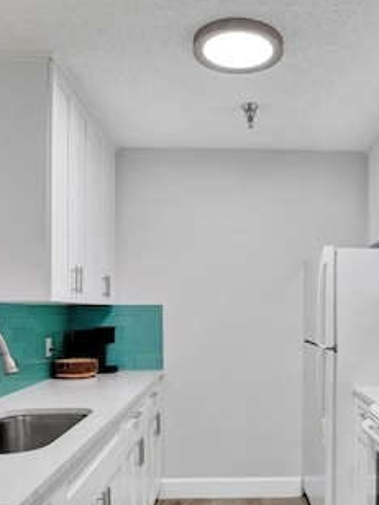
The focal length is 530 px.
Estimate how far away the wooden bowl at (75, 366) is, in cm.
313.4
